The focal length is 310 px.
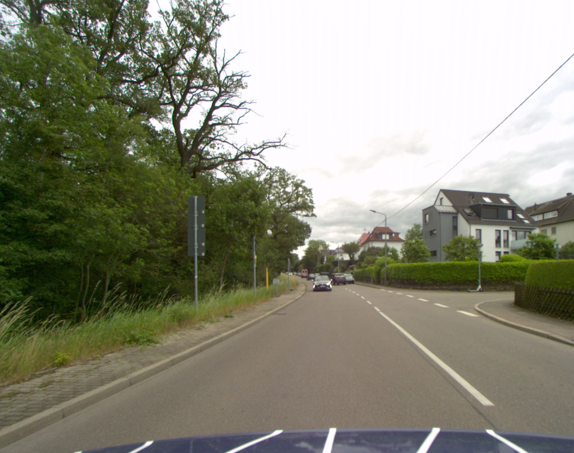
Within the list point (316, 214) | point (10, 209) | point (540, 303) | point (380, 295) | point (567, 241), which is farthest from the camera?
point (316, 214)

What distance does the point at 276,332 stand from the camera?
29.3ft

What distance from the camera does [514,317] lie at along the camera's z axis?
870cm

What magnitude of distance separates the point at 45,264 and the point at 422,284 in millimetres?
24992

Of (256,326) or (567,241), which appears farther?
(567,241)

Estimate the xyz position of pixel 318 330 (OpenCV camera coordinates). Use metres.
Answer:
(0.97, 3.10, 8.76)

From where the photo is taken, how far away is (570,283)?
7936mm

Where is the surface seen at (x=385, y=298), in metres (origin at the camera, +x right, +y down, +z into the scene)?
(6.06, 4.35, 17.60)

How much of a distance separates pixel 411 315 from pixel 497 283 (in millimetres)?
18024

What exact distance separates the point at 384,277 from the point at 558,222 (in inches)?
1218

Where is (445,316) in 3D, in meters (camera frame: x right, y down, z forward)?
(5.75, 3.20, 9.92)

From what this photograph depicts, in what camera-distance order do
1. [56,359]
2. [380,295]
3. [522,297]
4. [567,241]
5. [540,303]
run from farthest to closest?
[567,241] → [380,295] → [522,297] → [540,303] → [56,359]

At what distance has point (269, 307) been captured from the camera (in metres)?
14.9

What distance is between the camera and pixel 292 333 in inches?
342

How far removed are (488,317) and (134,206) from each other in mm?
14779

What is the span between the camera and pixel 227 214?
23.5 m

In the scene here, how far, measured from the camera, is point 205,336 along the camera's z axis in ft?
27.3

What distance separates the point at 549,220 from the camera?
41870 millimetres

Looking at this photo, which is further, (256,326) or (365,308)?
(365,308)

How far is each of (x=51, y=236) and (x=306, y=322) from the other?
29.0 feet

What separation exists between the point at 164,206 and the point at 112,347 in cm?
1170

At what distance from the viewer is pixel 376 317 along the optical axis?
34.0 ft

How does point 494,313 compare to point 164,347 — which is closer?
point 164,347
